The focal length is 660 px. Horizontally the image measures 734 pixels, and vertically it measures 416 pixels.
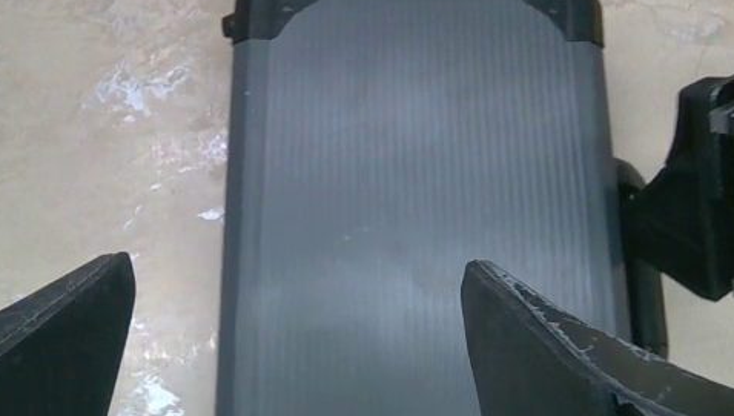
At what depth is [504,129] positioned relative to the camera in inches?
14.04

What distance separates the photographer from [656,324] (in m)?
0.385

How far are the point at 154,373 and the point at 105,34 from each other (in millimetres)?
240

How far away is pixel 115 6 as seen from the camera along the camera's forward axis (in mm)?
466

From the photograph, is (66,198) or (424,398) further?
(66,198)

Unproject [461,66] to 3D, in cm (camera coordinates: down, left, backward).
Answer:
(-7.8, -5.1, -36.2)

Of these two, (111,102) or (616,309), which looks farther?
(111,102)

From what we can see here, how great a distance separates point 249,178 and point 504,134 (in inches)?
5.41

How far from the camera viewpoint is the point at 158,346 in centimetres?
42.4

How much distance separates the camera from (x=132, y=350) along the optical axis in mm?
423

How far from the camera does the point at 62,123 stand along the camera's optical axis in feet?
1.470

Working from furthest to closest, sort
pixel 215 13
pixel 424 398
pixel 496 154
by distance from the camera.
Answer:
pixel 215 13, pixel 496 154, pixel 424 398

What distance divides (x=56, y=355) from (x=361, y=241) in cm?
24.1

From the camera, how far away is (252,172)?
0.346 metres

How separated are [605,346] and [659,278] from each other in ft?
1.088

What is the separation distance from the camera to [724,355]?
0.438 metres

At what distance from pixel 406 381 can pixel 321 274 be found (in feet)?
0.218

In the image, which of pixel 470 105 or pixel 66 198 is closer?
pixel 470 105

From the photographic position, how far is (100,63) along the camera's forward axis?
1.500 feet

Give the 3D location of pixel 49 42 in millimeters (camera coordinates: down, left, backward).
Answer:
(-120, 230, -459)

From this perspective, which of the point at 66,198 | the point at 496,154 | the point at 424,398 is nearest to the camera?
the point at 424,398

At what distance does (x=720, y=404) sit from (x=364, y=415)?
0.268 m

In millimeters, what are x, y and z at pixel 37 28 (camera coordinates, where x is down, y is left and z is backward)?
(-131, 240, -460)
